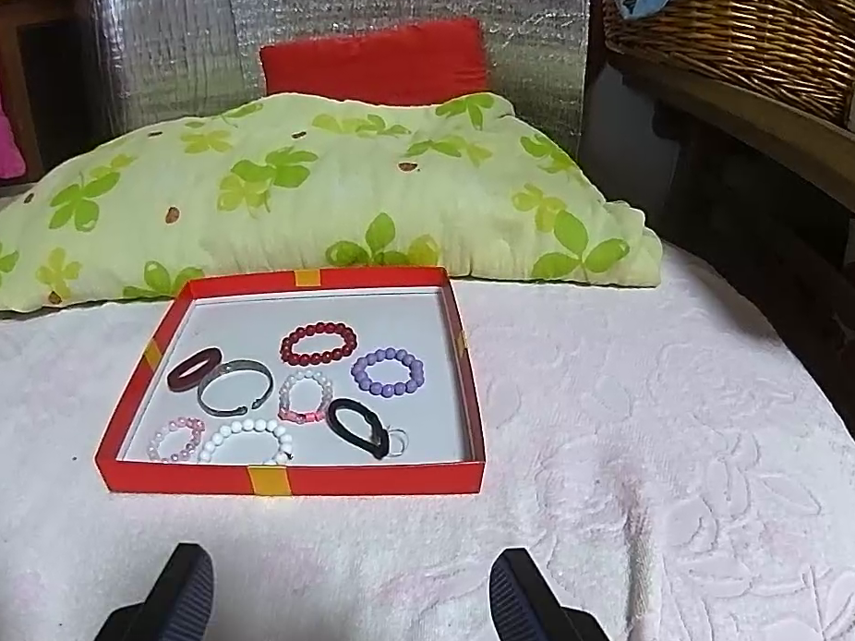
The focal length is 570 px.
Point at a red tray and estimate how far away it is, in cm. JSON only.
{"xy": [291, 481], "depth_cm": 36.4}
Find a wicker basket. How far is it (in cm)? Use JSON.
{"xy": [739, 6], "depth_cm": 44.2}
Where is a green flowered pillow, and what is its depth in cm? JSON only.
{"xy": [300, 199], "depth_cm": 56.1}
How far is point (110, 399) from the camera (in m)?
0.471
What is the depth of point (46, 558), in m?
0.342
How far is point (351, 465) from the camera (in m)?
0.355
